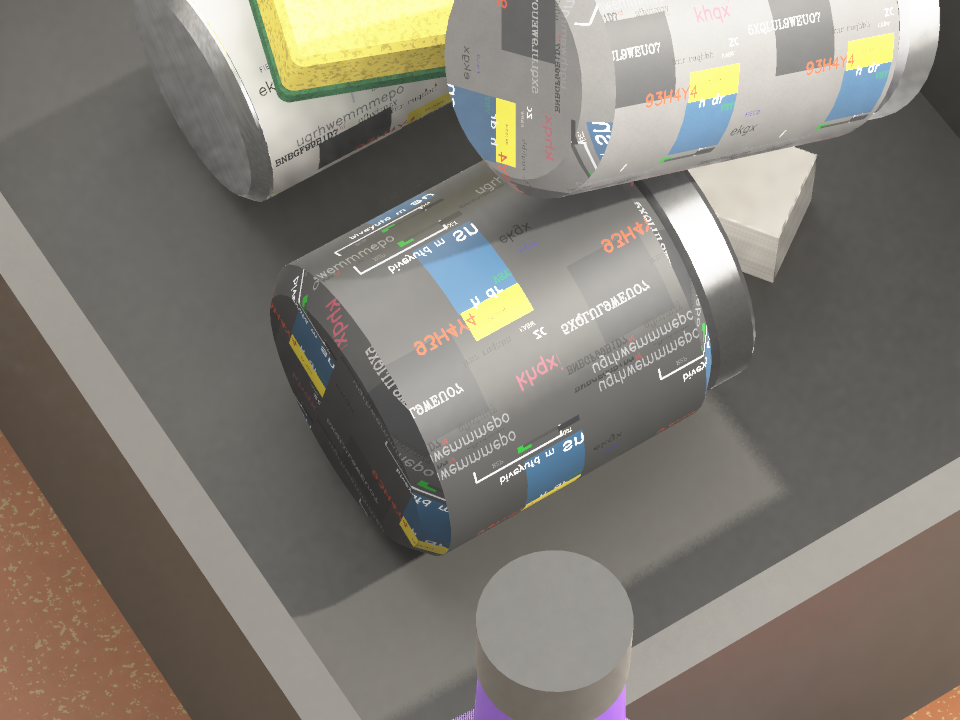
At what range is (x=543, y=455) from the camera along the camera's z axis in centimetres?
102.4

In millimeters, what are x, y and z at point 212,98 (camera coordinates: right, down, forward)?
(-76, -74, 1088)

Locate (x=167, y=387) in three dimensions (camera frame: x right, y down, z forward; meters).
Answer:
(-0.089, 0.008, 1.099)

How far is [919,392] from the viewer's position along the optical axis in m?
1.100

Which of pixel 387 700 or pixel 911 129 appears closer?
pixel 387 700

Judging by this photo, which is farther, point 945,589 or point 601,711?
point 945,589

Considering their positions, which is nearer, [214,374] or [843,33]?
[843,33]

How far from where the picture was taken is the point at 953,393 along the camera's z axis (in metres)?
1.100

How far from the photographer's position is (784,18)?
3.269 ft

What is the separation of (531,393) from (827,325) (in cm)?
13.1

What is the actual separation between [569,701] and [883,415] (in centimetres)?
38.4

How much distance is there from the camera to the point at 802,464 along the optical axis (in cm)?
108.8

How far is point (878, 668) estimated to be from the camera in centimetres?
100.6

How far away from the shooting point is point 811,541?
1075mm

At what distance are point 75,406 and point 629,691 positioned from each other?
0.164 metres

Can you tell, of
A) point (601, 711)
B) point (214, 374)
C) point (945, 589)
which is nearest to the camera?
point (601, 711)

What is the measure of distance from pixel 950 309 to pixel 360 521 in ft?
0.602

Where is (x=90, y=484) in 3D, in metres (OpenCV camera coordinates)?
(-0.103, 0.033, 1.013)

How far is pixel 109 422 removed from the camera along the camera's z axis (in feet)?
3.147

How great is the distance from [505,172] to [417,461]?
0.261 ft

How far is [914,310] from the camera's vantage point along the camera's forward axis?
111.3 centimetres

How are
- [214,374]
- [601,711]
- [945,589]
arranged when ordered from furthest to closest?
[214,374] > [945,589] > [601,711]

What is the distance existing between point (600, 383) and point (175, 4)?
0.553ft
